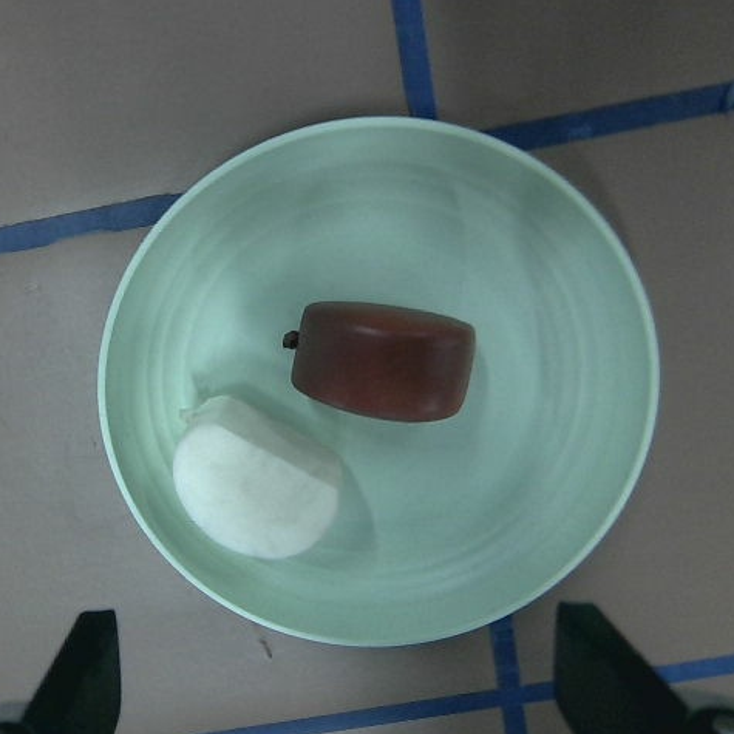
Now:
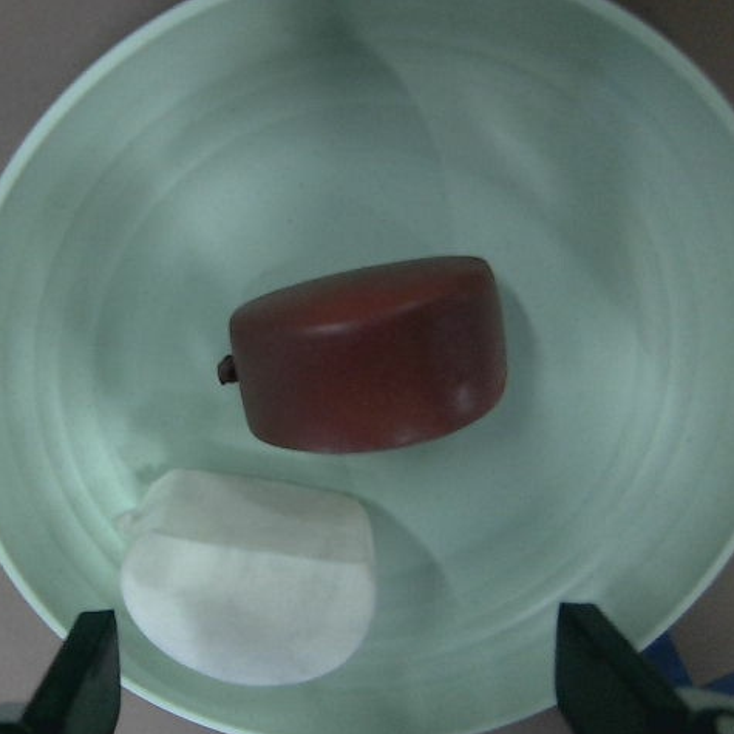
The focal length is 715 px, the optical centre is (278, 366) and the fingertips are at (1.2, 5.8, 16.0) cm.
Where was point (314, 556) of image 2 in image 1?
[307, 472]
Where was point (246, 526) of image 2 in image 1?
[269, 441]
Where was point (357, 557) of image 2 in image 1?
[333, 483]
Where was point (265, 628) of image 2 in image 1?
[260, 508]
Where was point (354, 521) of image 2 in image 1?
[335, 465]
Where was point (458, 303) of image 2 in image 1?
[450, 344]
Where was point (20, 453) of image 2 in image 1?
[132, 347]
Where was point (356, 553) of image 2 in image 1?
[333, 481]
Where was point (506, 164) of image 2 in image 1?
[505, 274]
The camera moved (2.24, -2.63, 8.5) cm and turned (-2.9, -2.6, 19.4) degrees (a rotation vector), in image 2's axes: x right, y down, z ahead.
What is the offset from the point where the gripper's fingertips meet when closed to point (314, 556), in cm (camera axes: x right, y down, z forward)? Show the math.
Same point in image 1: (307, 472)
Lens distortion: small
Corrected for the turn = (307, 472) rotated by (2.9, 2.6, -19.4) degrees = (366, 415)
Disparity in y = 415 - 556 = -141 px
Pixels from centre = 415 - 366 = 49 px
Depth = (focal length * move down - pixels from centre * move ahead) / disparity = (715 * (-2.63) - 49 * 8.5) / (-141) = (-1880.45 - 416.5) / (-141) = -2296.95 / (-141) = 16.3 cm
Right of the camera = (x - centre x) * depth / focal length = (314 - 278) * 16.3 / 715 = 0.8 cm
Down from the camera = (y - centre y) * depth / focal length = (556 - 366) * 16.3 / 715 = 4.3 cm
From the fingertips = (right, down, depth) - fingertips = (0.8, 4.3, 16.3) - (1.2, 5.8, 16.0) = (-0.4, -1.5, 0.3) cm
If I closed now, would that point be between the fingertips? maybe
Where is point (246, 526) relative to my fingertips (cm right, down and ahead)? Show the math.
Same point in image 1: (269, 441)
Lens distortion: small
Corrected for the turn = (269, 441) rotated by (2.9, 2.6, -19.4) degrees = (320, 399)
Disparity in y = 399 - 526 = -127 px
Pixels from centre = 399 - 366 = 33 px
Depth = (focal length * move down - pixels from centre * move ahead) / disparity = (715 * (-2.63) - 33 * 8.5) / (-127) = (-1880.45 - 280.5) / (-127) = -2160.95 / (-127) = 17.0 cm
Right of the camera = (x - centre x) * depth / focal length = (246 - 278) * 17.0 / 715 = -0.8 cm
Down from the camera = (y - centre y) * depth / focal length = (526 - 366) * 17.0 / 715 = 3.8 cm
From the fingertips = (right, down, depth) - fingertips = (-0.8, 3.8, 17.0) - (1.2, 5.8, 16.0) = (-2.0, -2.0, 1.0) cm
If I closed now, would that point be between the fingertips? no
